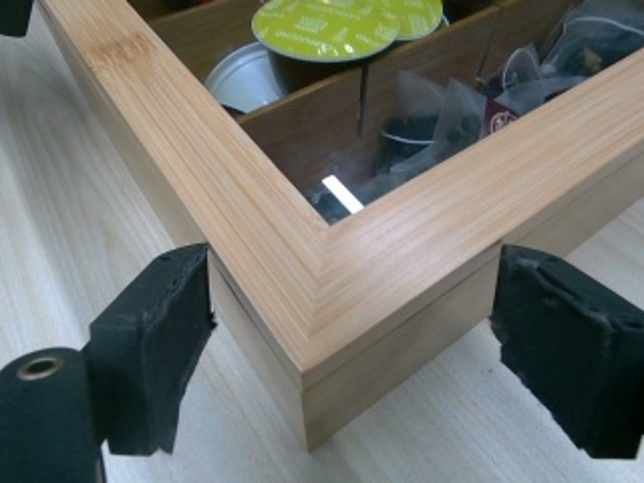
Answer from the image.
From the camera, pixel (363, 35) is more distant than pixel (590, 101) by 1.1 inches.
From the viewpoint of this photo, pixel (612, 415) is 2.7 inches away.
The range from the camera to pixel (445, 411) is 6.3 inches.
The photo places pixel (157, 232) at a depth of 8.0 inches.
